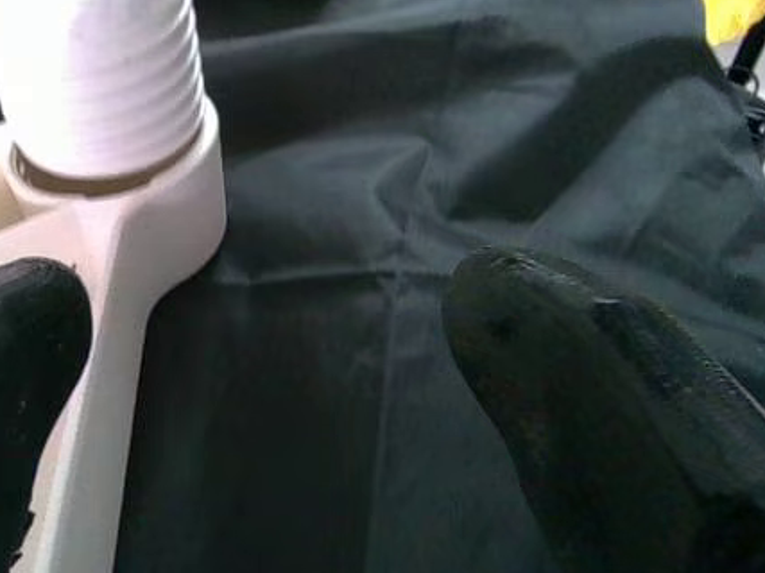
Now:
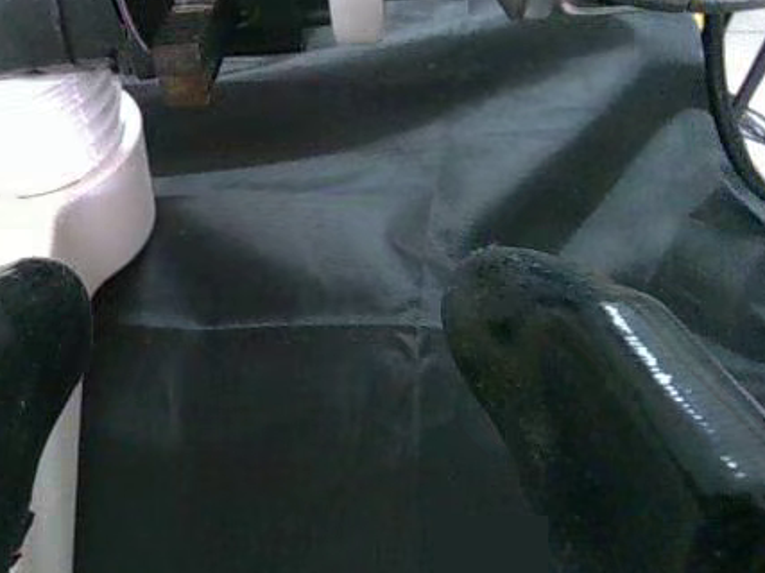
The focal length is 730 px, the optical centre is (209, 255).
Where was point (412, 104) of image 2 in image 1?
[411, 67]
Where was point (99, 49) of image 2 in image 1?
moved
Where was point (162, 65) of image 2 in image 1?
moved
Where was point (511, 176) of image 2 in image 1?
[505, 134]
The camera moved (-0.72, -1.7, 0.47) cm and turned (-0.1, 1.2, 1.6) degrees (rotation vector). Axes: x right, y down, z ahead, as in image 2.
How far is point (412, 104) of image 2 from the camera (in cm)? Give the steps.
In image 1: (411, 67)
Lens distortion: small
Corrected for the turn = (411, 67) rotated by (0.1, -1.2, -1.6) degrees = (389, 61)
Disparity in y = 61 - 104 = -43 px
Pixels from centre = 61 - 255 = -194 px
Depth = (focal length · move down - pixels from centre · move ahead) / disparity = (730 · (-1.7) - (-194) · 0.47) / (-43) = (-1241 - (-91.18)) / (-43) = -1149.82 / (-43) = 26.7 cm
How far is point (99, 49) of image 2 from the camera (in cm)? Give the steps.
In image 1: it moved, so can't triangulate
Depth by eye ≈ 12.0 cm
